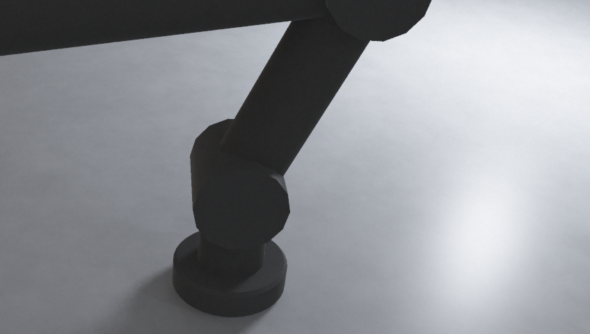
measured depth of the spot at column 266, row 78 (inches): 30
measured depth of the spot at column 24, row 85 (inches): 50
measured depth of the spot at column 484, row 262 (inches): 39
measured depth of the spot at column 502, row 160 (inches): 48
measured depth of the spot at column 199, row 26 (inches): 27
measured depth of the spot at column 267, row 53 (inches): 59
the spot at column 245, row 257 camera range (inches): 33
